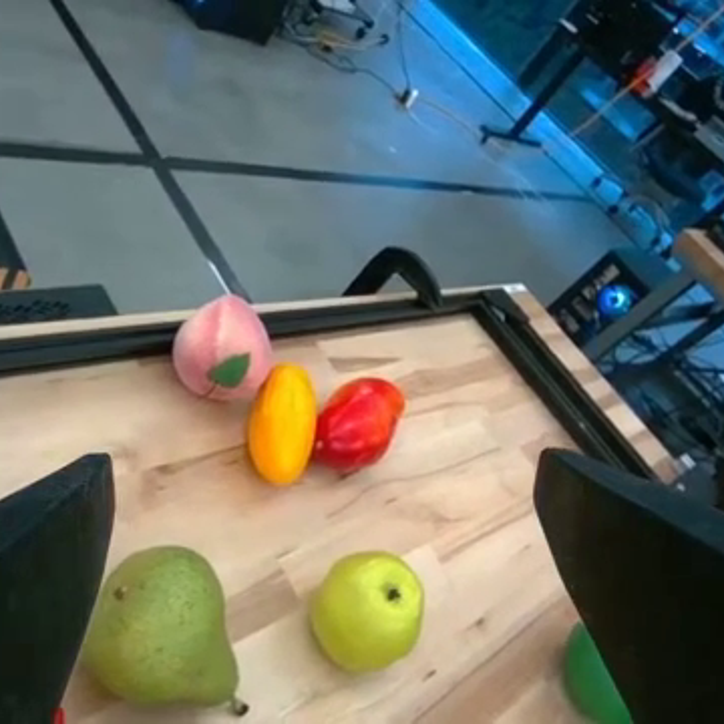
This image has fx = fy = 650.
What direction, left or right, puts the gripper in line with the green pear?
Left.
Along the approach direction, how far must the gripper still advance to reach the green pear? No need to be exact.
16 centimetres.
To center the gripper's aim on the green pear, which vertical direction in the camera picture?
Down.
